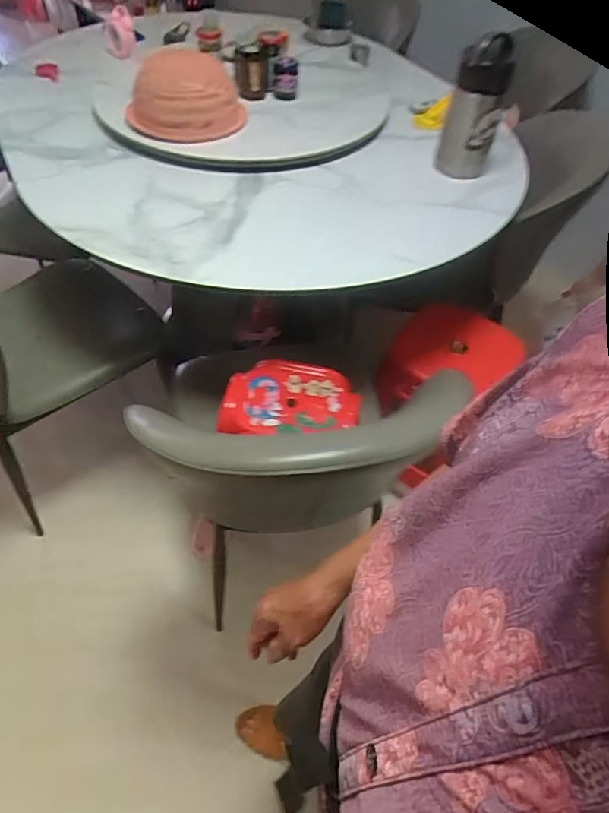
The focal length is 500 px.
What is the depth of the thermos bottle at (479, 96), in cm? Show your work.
Endpoints: (499, 32), (458, 179)
True size ~ 32.4 cm
Apparent size = sqrt((499 - 458)**2 + (179 - 32)**2) = 153 px
Depth = focal length * true size / apparent size = 500 * 32.4 / 153 = 105.9 cm
